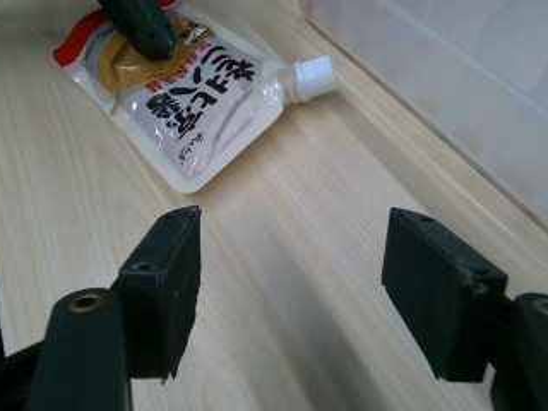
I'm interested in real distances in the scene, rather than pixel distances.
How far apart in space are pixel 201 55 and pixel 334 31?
0.245ft

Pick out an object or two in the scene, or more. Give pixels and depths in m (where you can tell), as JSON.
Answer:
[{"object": "white spouted sauce pouch", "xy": [194, 103], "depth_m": 0.192}, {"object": "clear plastic tub", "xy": [475, 84]}]

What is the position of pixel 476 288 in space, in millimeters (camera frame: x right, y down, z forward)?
(37, 15, 69)

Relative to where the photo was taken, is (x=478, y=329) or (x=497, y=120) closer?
(x=478, y=329)

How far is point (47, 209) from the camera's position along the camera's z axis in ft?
0.610

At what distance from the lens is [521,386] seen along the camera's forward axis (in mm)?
62

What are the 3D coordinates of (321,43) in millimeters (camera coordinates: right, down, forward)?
(28, -97, 224)

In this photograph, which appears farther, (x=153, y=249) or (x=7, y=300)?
(x=7, y=300)

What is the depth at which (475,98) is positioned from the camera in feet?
0.460

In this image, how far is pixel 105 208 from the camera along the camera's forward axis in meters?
0.182

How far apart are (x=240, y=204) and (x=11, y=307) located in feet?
0.371

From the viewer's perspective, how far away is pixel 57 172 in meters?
0.198

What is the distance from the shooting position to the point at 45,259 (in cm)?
17.1

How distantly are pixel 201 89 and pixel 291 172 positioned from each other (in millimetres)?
67

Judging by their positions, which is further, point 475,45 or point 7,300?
point 7,300

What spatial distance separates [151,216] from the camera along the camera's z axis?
0.176 meters

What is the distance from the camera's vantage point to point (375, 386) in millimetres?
130
